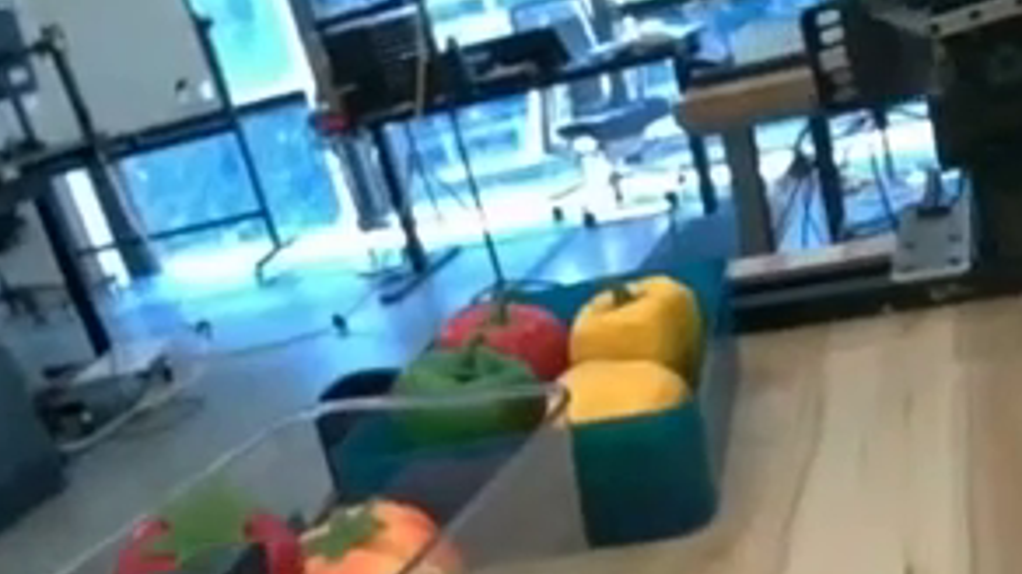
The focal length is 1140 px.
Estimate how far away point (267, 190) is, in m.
4.97
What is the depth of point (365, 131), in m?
4.21
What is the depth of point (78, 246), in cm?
470.2
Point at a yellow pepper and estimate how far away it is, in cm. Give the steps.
Position in the image: (642, 316)
Endpoints: (577, 313), (702, 332)
Span in the image = √((702 - 577)² + (332 - 313)²) = 126 px
True span ≈ 7.1 cm
Depth = focal length · true span / span in the image = 1140 · 7.1 / 126 = 64.2 cm
